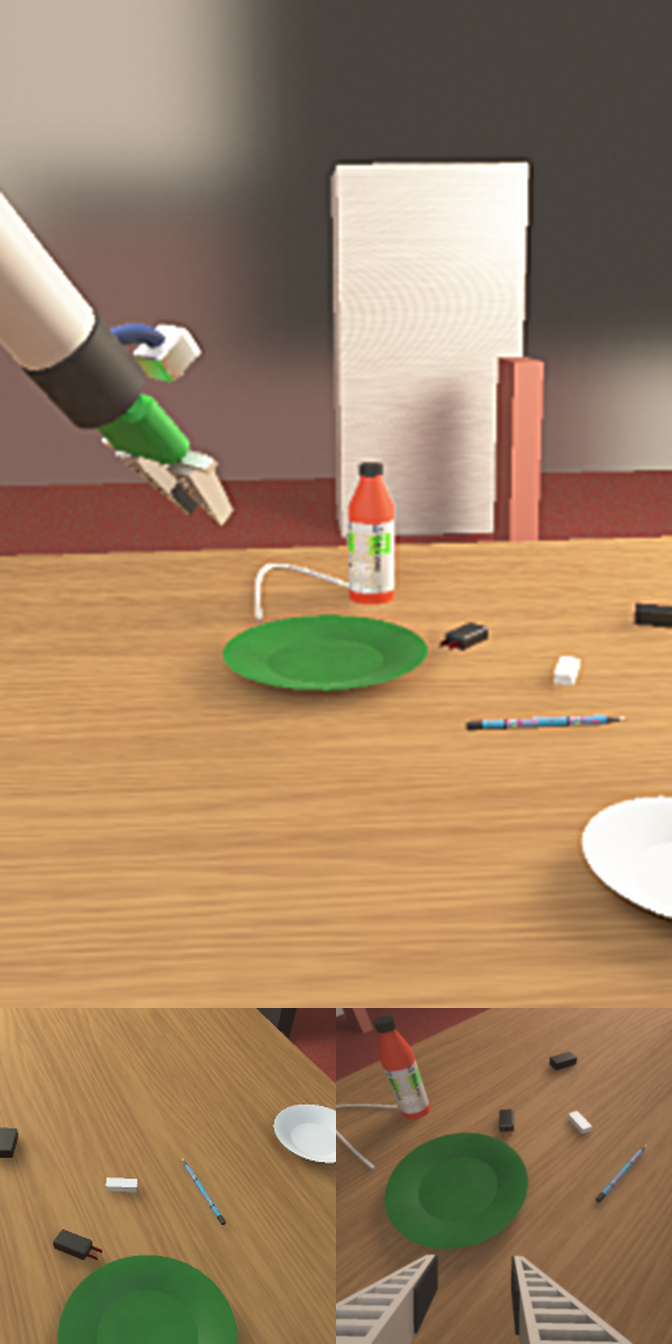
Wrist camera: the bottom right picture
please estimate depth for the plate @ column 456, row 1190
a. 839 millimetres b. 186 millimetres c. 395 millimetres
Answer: c.
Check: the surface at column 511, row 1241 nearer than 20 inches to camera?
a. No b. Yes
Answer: b.
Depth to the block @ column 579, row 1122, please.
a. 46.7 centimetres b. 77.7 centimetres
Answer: a.
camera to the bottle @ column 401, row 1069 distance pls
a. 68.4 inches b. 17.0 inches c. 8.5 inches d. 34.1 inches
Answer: b.
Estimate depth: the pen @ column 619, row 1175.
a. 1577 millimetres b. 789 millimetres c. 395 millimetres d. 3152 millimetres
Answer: c.
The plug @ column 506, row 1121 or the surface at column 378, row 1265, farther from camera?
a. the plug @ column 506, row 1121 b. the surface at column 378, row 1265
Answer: a.
